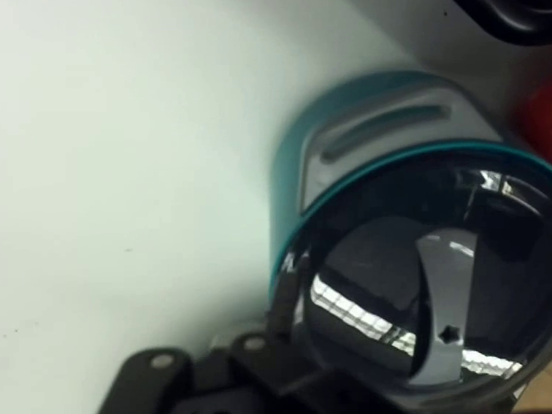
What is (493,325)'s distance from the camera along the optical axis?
0.176 m

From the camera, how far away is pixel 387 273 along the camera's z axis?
16.7cm

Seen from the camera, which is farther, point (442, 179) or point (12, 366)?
point (12, 366)

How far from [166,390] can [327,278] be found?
0.257 ft

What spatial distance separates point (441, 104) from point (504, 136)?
0.022 meters

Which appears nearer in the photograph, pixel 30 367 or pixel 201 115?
pixel 201 115

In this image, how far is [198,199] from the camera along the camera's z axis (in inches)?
9.89

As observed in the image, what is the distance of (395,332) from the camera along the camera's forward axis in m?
0.175

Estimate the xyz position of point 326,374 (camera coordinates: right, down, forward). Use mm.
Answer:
(9, 31, 96)

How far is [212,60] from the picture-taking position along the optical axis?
0.217m

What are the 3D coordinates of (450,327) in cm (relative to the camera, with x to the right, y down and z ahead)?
(5.8, 4.0, 17.2)

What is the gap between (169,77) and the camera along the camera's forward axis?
0.723ft

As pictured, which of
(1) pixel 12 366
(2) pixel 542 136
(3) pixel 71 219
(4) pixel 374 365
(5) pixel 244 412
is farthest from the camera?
(1) pixel 12 366

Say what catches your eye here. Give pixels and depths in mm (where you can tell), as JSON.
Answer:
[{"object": "blue pot", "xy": [290, 171]}, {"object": "lid", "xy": [378, 259], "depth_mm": 166}]

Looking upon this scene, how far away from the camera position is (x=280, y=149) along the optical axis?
0.237m

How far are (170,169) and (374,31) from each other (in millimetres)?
105

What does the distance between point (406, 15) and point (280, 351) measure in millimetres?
151

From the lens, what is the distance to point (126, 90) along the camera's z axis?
0.223 metres
